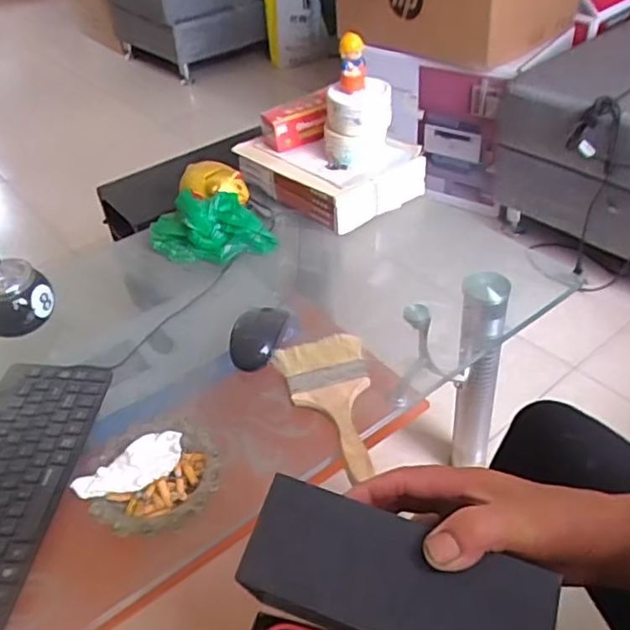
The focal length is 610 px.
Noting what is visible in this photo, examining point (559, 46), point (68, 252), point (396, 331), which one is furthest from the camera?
point (68, 252)

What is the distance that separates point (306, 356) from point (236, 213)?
0.941ft

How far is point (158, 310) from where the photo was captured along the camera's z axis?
0.918 metres

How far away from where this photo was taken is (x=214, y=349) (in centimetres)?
87.8

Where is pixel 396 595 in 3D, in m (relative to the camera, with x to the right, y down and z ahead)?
(0.040, 0.138, 0.307)

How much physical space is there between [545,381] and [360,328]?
0.468 meters

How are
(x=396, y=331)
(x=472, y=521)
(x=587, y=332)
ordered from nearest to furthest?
(x=472, y=521), (x=396, y=331), (x=587, y=332)

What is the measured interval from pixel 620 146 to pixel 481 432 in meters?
0.657

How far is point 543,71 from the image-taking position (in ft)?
4.562

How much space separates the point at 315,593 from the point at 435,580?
60 millimetres

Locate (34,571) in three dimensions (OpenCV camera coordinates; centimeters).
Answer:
(-32.8, 30.1, 72.3)

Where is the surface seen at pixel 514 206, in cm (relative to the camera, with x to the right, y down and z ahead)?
(50.0, -27.2, 154.0)

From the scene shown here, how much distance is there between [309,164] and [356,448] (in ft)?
1.697

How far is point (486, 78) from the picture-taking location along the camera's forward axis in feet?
4.842

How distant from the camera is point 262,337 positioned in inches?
29.41

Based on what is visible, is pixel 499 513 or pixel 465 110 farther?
pixel 465 110

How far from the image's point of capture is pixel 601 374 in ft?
4.098

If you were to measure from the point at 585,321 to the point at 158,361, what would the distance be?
931 mm

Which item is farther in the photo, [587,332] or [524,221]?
[524,221]

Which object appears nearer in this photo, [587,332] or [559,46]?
[587,332]

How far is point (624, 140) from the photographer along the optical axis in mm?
1210

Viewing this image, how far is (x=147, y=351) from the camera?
35.25 inches

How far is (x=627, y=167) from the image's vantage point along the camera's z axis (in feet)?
4.010
